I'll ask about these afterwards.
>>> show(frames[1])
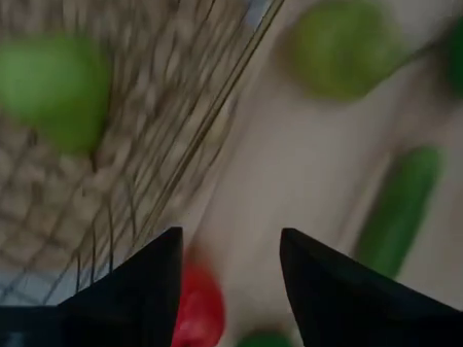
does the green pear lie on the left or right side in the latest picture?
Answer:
left
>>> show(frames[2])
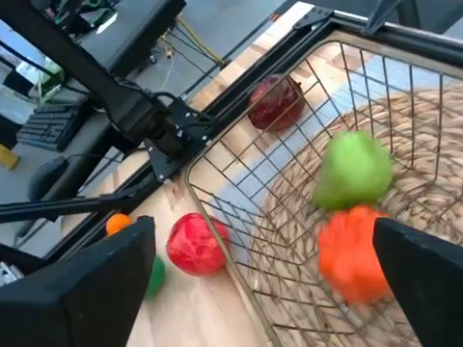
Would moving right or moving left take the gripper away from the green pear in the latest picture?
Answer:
left
